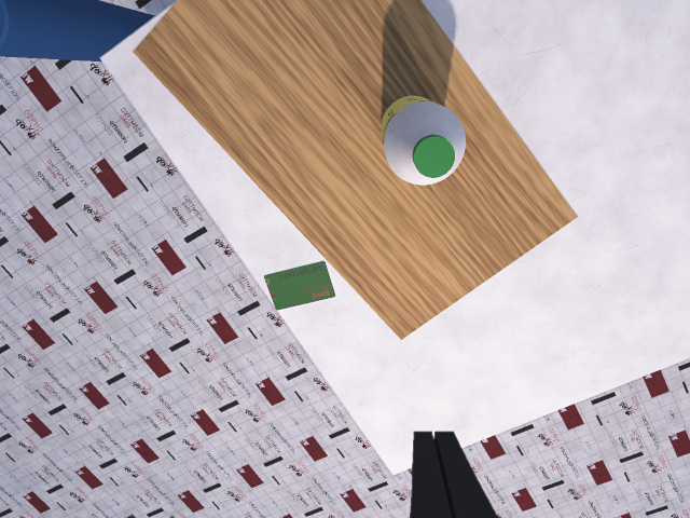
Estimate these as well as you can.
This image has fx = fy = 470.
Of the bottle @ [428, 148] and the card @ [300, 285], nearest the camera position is the bottle.
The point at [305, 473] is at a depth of 161.2 centimeters.
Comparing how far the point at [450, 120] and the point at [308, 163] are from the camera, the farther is the point at [308, 163].
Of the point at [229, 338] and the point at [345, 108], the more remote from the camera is the point at [229, 338].
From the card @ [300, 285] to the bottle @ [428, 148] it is 33.0 centimeters.
